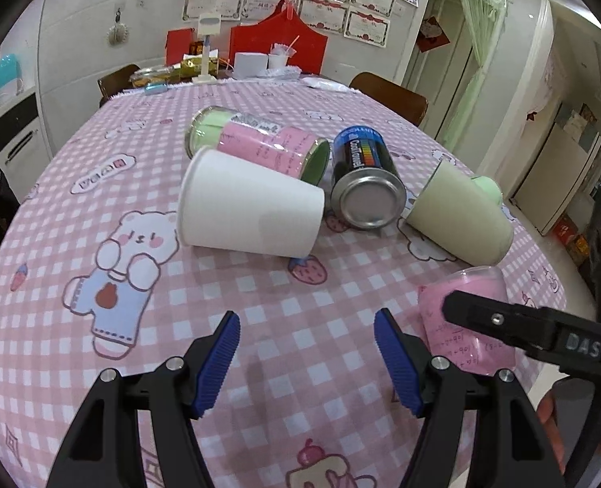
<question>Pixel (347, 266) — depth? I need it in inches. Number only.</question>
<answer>7.4</answer>
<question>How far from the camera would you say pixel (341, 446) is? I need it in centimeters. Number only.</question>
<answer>9.9</answer>
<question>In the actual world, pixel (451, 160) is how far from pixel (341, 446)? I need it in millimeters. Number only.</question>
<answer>555</answer>
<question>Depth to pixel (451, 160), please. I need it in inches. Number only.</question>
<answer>17.7</answer>
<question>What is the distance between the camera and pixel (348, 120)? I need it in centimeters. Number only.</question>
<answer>46.0</answer>
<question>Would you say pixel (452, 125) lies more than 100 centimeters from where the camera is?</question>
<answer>Yes</answer>
